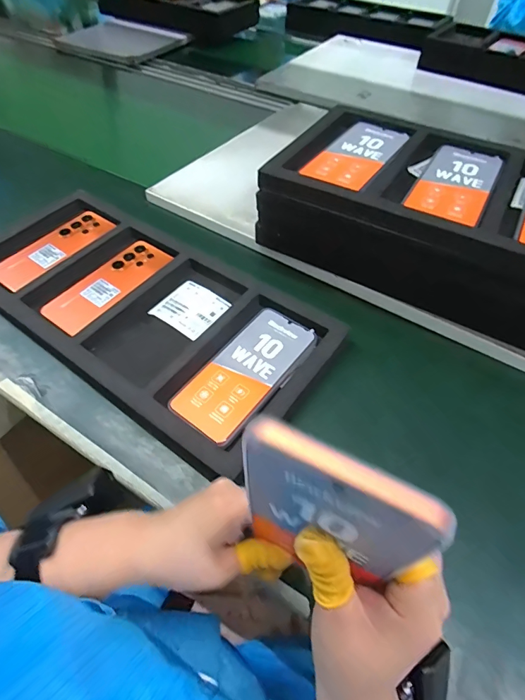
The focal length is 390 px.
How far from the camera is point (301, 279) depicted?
549 millimetres

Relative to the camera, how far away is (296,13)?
4.168 feet

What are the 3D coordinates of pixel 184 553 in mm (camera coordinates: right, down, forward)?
(-50, 131, 254)

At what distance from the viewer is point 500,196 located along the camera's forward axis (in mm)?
405

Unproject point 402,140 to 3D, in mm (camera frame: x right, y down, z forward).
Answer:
(179, -267, 502)

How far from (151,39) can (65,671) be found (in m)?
1.516

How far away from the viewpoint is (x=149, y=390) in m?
0.406

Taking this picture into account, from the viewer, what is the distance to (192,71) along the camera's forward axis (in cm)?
103.6

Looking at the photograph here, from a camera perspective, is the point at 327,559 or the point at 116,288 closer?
the point at 327,559

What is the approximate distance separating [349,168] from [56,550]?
0.464 metres

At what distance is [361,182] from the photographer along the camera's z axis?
44.0 cm

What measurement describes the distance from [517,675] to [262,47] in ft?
4.910

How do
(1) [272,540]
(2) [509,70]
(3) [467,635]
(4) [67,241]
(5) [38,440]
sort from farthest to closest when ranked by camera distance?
(2) [509,70] > (5) [38,440] > (4) [67,241] > (3) [467,635] > (1) [272,540]

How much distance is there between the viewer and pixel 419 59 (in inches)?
40.11

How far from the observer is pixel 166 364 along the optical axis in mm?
423

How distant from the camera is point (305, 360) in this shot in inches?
16.83

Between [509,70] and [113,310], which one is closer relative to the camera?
[113,310]

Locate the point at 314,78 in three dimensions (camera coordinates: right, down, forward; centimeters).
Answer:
(13.2, -69.3, 100.6)

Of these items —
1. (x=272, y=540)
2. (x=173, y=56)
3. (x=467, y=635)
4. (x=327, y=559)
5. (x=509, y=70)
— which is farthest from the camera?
(x=173, y=56)

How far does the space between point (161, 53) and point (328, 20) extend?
0.547 metres

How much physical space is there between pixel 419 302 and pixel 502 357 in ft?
0.360

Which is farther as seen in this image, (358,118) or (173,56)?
(173,56)

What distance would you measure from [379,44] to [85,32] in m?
0.881
